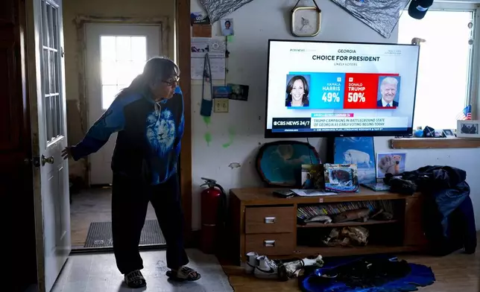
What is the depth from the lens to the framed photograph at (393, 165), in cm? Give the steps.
Edges: (376, 165), (405, 165)
Physical size across the line of sight: about 22.6 cm
Apparent size = 405 - 376 = 29 px
Focal length: about 500 px
Distance from the camera = focal length * physical size / apparent size = 500 * 22.6 / 29 = 389.7 cm
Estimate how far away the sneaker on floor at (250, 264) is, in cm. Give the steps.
Edges: (252, 251), (250, 273)
Physical size across the line of sight: about 14.3 cm
Apparent size = sqrt((252 - 250)^2 + (273 - 251)^2) = 22 px
Distance from the camera = focal length * physical size / apparent size = 500 * 14.3 / 22 = 325.0 cm
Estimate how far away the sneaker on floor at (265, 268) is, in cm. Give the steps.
Edges: (254, 269), (277, 269)
Physical size across the line of sight: about 14.8 cm
Apparent size = 277 - 254 = 23 px
Distance from the camera = focal length * physical size / apparent size = 500 * 14.8 / 23 = 321.7 cm
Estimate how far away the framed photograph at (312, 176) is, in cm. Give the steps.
Edges: (312, 164), (312, 188)
Physical size across the line of sight: about 17.8 cm
Apparent size = 188 - 164 = 24 px
Distance from the camera = focal length * physical size / apparent size = 500 * 17.8 / 24 = 370.8 cm
